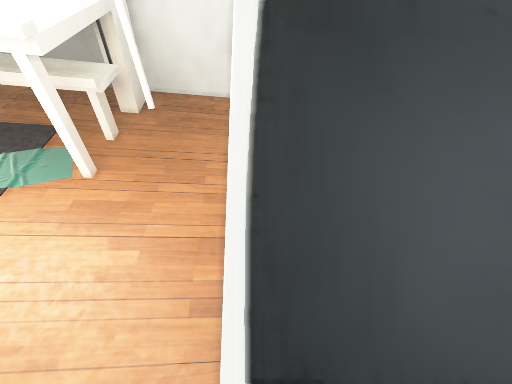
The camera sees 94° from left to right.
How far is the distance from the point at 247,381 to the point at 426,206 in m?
0.73

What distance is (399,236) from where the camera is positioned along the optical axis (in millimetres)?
98

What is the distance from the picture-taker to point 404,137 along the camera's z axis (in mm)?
98

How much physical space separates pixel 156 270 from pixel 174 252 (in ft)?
0.43

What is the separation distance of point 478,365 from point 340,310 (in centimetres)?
8.3

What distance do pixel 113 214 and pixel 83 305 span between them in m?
0.54

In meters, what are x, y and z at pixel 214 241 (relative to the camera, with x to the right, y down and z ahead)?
(-0.253, 0.302, 1.452)

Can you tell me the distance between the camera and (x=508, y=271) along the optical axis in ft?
0.20

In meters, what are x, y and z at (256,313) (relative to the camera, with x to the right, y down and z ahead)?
(0.001, 0.256, 0.501)

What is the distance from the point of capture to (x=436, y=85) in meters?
0.08

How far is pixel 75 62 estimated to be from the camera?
1.76 metres

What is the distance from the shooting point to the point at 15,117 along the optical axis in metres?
2.02

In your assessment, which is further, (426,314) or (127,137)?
(127,137)

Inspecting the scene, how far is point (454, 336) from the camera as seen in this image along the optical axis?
0.242ft

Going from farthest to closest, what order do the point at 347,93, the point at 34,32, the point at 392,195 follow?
the point at 34,32 > the point at 347,93 > the point at 392,195

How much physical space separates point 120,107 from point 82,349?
1959 mm

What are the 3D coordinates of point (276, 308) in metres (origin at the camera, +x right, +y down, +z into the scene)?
(0.027, 0.155, 0.318)

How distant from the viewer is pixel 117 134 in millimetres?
2026

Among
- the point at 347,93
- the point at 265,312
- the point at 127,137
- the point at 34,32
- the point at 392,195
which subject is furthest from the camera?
the point at 127,137

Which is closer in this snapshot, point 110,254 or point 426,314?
point 426,314

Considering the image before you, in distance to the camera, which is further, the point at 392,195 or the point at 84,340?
the point at 84,340

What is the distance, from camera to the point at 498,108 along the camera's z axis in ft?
0.21

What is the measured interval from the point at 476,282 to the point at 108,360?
4.467 feet
